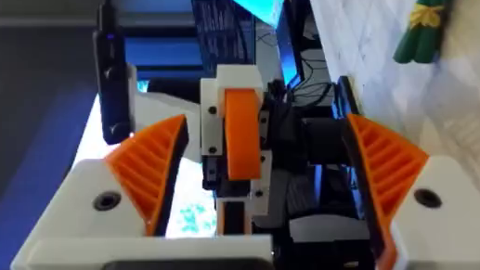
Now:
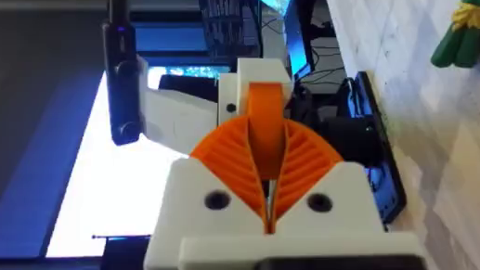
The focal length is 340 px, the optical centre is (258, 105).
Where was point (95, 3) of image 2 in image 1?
[92, 19]
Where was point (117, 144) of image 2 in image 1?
[109, 143]
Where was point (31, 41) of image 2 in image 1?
[28, 56]
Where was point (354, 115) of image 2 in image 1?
[336, 117]
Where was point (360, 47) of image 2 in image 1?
[342, 53]
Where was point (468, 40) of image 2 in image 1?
[424, 37]
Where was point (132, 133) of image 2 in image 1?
[122, 132]
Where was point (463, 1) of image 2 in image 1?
[417, 2]
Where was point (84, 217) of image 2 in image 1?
hidden
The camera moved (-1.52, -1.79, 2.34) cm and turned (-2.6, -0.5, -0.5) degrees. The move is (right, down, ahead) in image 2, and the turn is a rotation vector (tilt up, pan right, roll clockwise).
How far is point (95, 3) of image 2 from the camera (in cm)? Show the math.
In image 1: (92, 19)
Lens distortion: small
Corrected for the turn = (92, 19) rotated by (2.6, 0.5, 0.5) degrees = (94, 1)
Parallax in y = 1 − 3 = -2 px, too small to triangulate
Depth ≈ 274.1 cm
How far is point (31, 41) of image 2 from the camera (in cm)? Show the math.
In image 1: (28, 56)
Lens distortion: small
Corrected for the turn = (28, 56) rotated by (2.6, 0.5, 0.5) degrees = (31, 38)
Parallax in y = 38 − 41 = -3 px, too small to triangulate
Depth ≈ 268.7 cm
